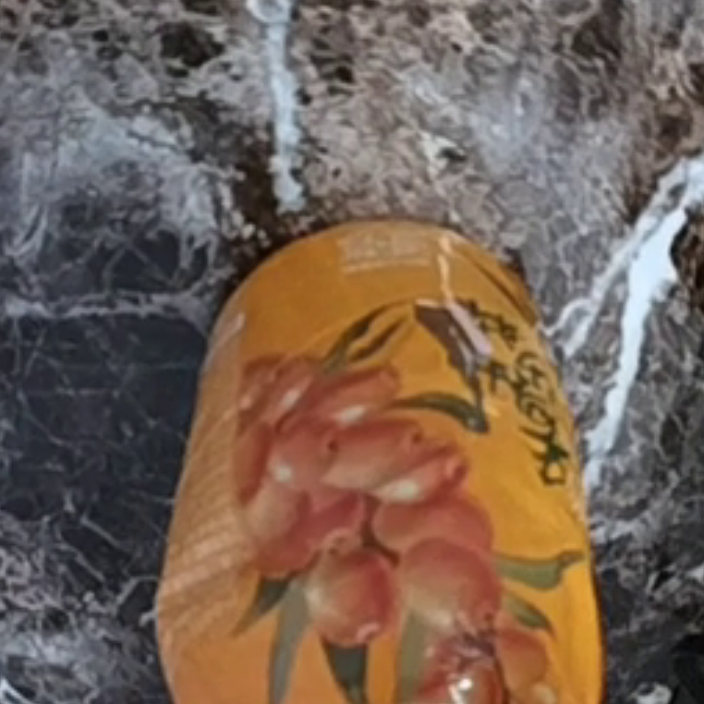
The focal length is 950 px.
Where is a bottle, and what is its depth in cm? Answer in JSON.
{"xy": [381, 619], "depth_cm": 10.0}
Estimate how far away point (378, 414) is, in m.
0.118
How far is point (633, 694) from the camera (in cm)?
25.0
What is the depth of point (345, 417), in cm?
11.9
